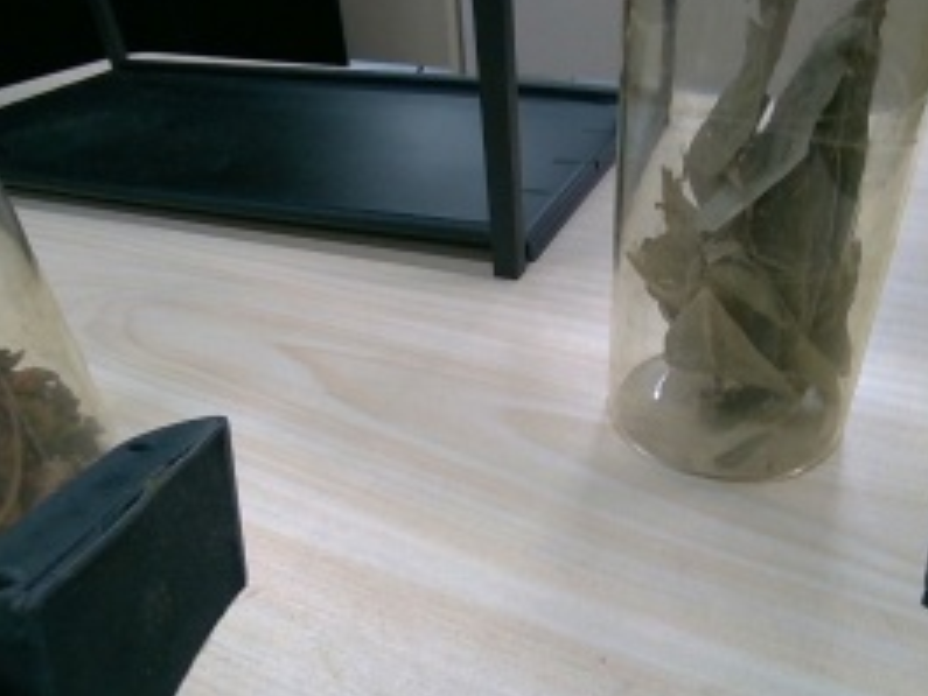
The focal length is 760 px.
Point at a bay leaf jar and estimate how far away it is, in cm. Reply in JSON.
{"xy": [782, 64], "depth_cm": 14.0}
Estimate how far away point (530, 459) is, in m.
0.206
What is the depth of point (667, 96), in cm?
15.6
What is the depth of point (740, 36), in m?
0.140
